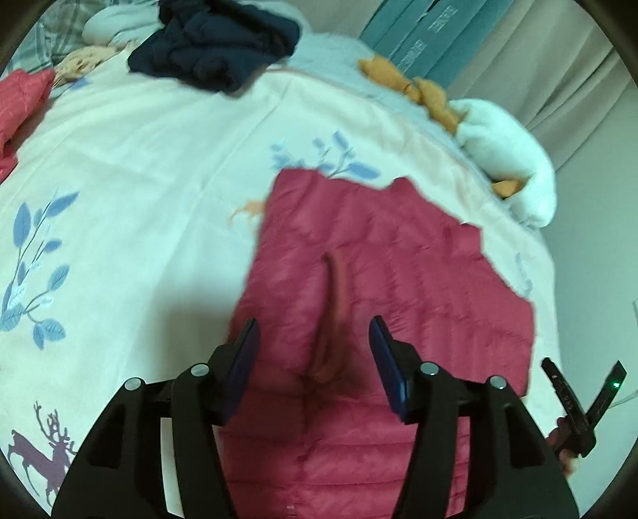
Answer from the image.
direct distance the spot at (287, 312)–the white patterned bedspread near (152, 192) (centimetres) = 18
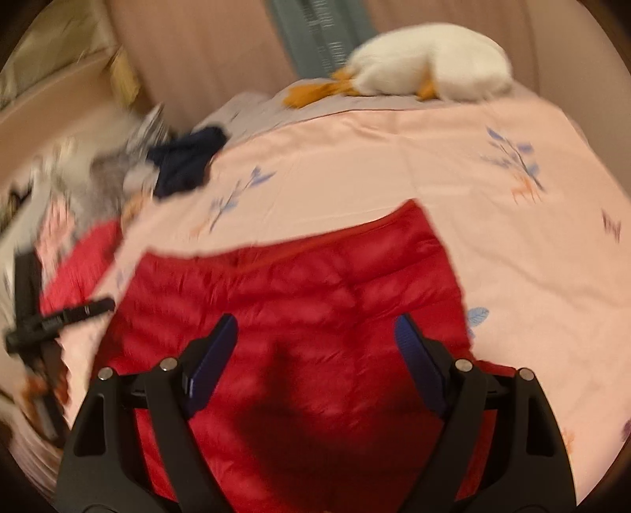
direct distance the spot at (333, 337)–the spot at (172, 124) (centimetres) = 181
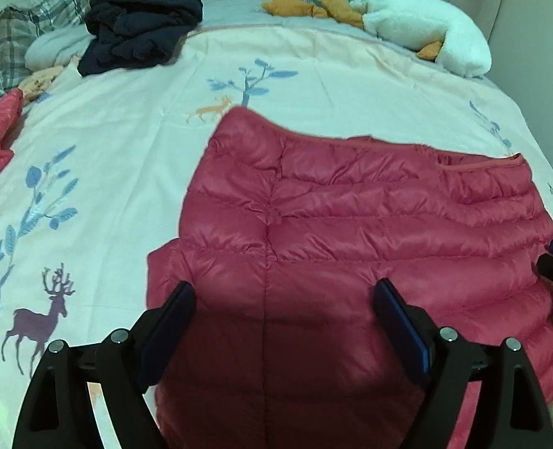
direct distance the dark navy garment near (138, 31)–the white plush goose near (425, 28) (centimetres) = 75
